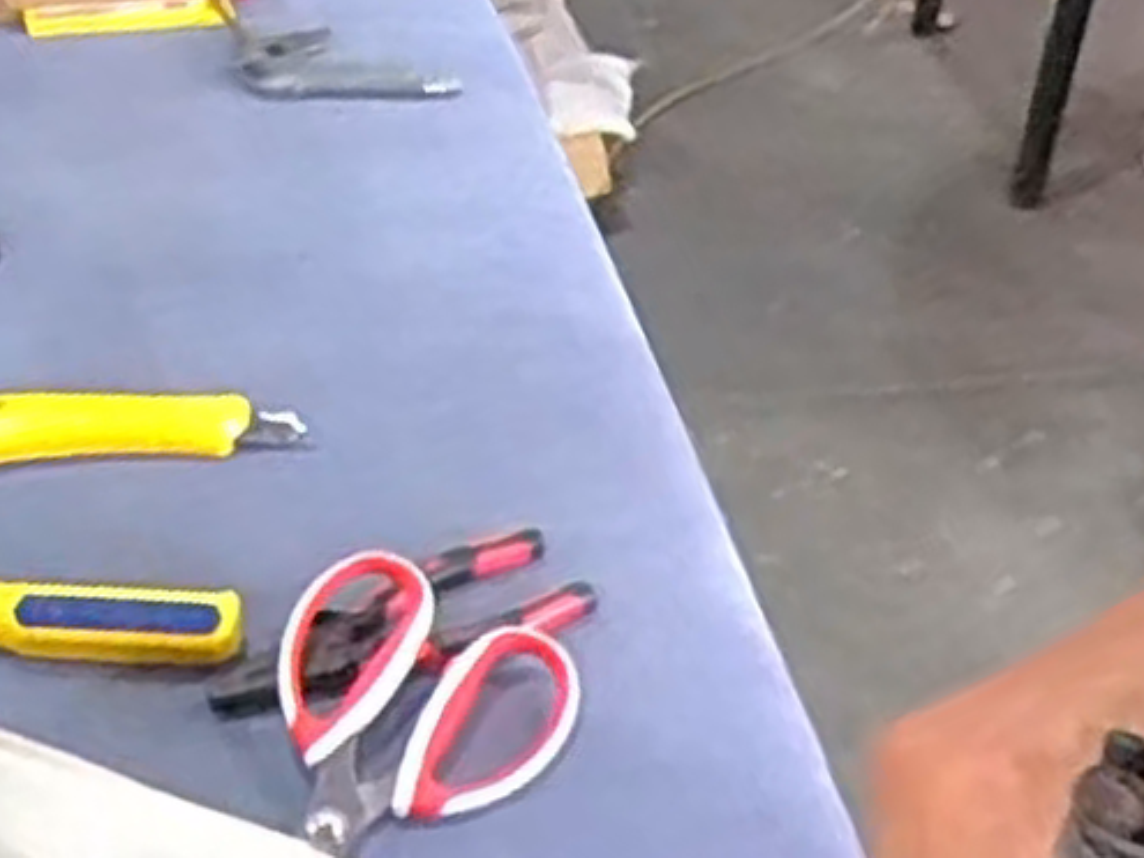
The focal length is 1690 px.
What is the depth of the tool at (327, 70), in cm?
106.9
